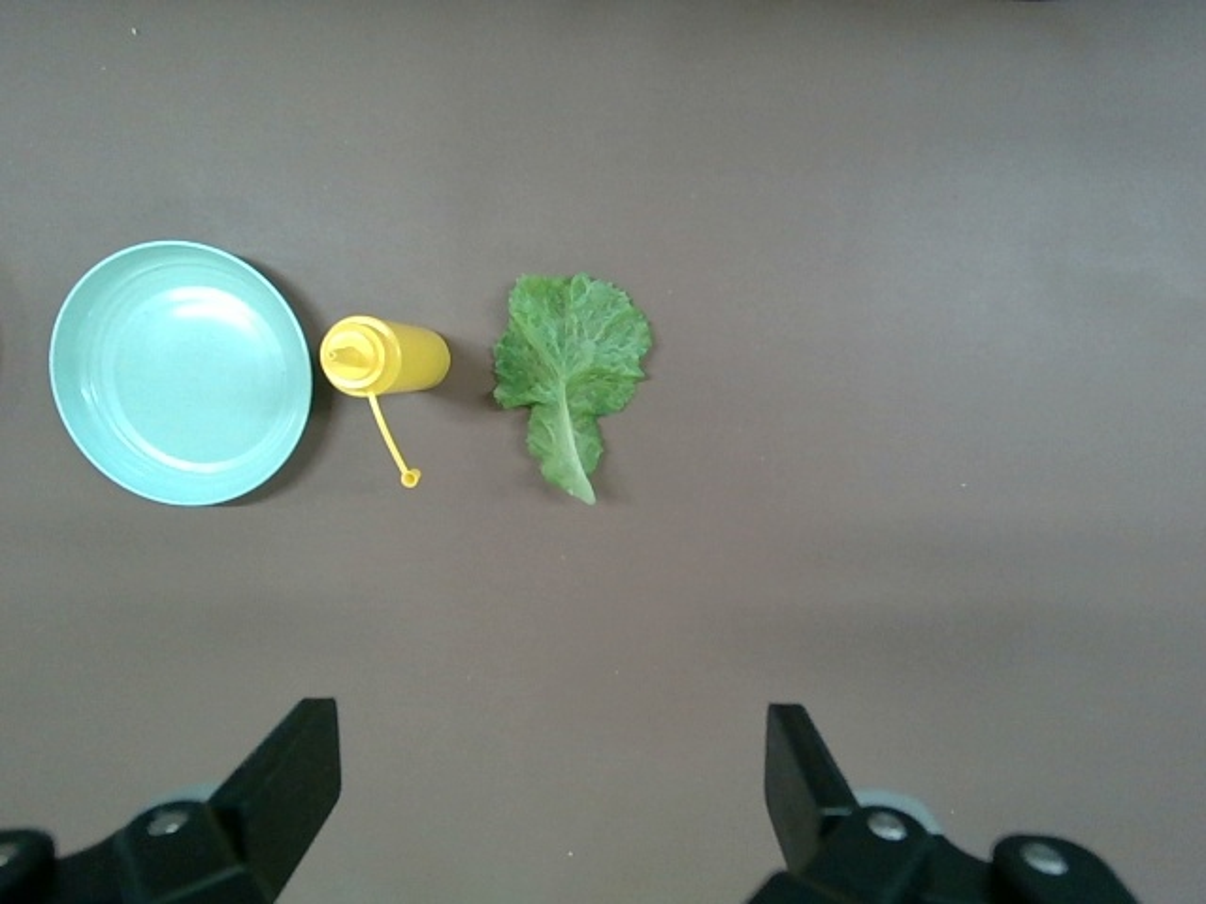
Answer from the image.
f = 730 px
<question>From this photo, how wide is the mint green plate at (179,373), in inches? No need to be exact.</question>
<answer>8 inches</answer>
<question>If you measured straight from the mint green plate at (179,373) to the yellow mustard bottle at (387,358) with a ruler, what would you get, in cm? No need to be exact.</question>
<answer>25 centimeters</answer>
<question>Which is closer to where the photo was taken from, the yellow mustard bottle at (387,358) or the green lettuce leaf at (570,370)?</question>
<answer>The yellow mustard bottle</answer>
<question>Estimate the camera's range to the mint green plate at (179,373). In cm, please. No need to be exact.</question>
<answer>56 centimeters</answer>
